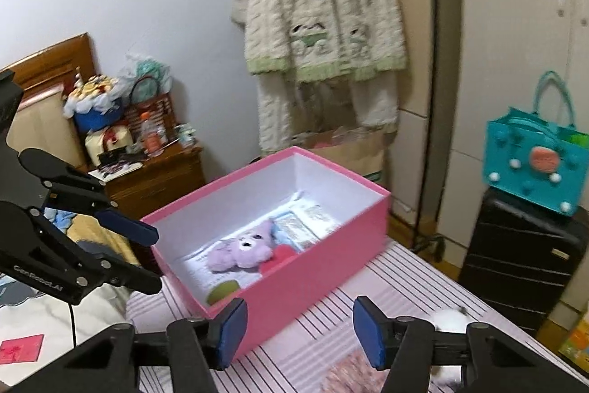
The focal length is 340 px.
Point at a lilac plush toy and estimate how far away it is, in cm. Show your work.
Pixel: (244, 251)
Edge pixels: (209, 267), (271, 238)
Size in the image = sqrt((271 - 209)**2 + (267 - 238)**2) = 68 px
True size ~ 10.3 cm
Distance from the camera = focal length * true size / size in the image = 340 * 10.3 / 68 = 51.5 cm
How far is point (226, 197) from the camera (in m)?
0.52
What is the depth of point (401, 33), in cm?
100.1
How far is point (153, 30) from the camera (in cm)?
118.6
